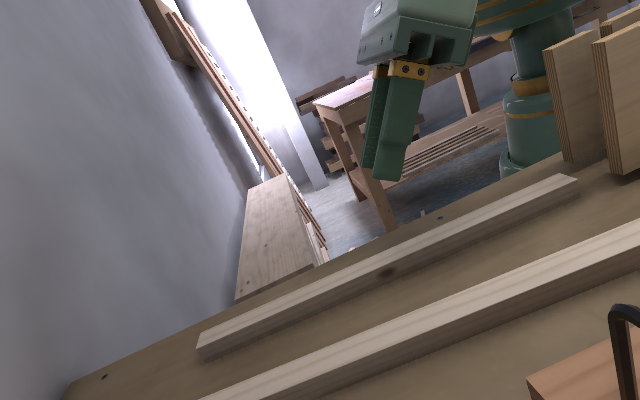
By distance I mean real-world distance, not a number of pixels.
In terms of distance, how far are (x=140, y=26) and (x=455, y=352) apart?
5.190 feet

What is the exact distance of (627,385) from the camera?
0.363 ft

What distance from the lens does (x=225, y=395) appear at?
0.246 meters

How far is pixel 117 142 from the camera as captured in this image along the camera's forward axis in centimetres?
75.2

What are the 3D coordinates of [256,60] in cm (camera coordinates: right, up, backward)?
(-52.3, 115.0, -293.7)

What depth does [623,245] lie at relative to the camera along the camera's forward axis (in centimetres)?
21.9

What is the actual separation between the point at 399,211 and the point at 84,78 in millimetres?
1865

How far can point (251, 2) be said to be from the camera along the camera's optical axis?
10.491 feet

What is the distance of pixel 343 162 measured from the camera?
8.440ft

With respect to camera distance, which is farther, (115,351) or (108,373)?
(115,351)

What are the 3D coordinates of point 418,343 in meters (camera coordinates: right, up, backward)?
(0.062, -0.091, -0.226)

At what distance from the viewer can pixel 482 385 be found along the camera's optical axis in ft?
0.646

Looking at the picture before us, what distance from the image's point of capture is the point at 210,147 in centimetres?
159.5

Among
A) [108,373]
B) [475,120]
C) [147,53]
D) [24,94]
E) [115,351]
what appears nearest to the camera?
[108,373]

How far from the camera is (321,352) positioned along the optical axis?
245mm

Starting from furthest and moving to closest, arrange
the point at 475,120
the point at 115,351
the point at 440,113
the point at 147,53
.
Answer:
the point at 440,113
the point at 475,120
the point at 147,53
the point at 115,351

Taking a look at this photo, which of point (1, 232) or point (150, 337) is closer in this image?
point (1, 232)

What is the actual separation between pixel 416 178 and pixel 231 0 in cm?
199.0

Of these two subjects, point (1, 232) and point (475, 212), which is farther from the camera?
point (1, 232)

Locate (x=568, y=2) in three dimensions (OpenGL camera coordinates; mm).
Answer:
(365, 290, -523)

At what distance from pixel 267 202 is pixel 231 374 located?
1.169m

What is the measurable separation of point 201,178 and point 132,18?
661mm

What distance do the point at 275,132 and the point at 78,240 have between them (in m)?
3.146
